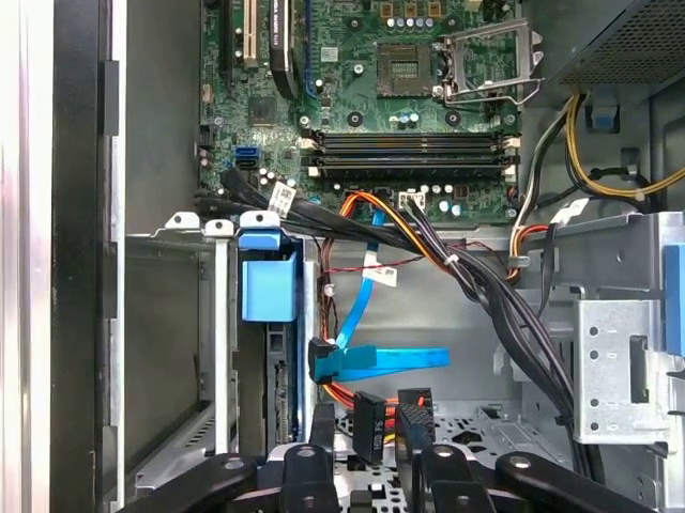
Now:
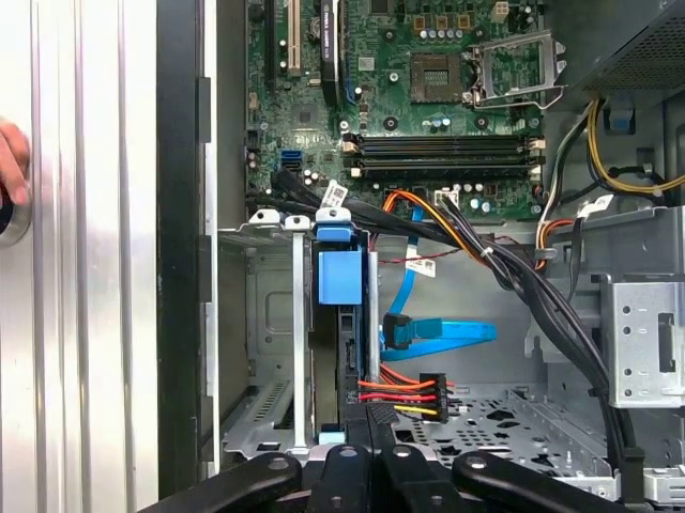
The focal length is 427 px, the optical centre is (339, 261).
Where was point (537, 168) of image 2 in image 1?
[511, 168]
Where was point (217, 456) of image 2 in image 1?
[122, 495]
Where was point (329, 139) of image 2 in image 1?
[288, 135]
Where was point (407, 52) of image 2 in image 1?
[373, 42]
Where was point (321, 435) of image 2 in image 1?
hidden
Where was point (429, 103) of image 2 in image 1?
[397, 97]
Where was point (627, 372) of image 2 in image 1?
[594, 403]
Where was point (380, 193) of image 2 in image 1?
[342, 195]
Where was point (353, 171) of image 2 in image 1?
[311, 170]
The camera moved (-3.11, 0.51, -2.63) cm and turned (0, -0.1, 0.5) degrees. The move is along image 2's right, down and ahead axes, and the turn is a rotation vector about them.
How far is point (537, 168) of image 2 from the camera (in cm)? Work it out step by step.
In image 1: (511, 168)
Lens distortion: small
With the camera's turn undone = (511, 168) rotated by (0, 0.1, -0.5) degrees = (511, 166)
Shift in x = 511 - 537 = -26 px
Pixels from centre = 511 - 339 = 172 px
Depth = (focal length · move right - pixels from centre · move ahead) / shift = (427 · (-3.11) - 172 · (-2.63)) / (-26) = (-1327.97 - (-452.36)) / (-26) = -875.61 / (-26) = 33.7 cm
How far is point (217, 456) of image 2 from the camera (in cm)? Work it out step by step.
In image 1: (122, 495)
Lens distortion: small
With the camera's turn undone = (122, 495) rotated by (0, 0.1, -0.5) degrees = (125, 497)
Shift in x = 125 - 217 = -92 px
Pixels from centre = 125 - 339 = -214 px
Depth = (focal length · move right - pixels from centre · move ahead) / shift = (427 · (-3.11) - (-214) · (-2.63)) / (-92) = (-1327.97 - 562.82) / (-92) = -1890.79 / (-92) = 20.6 cm
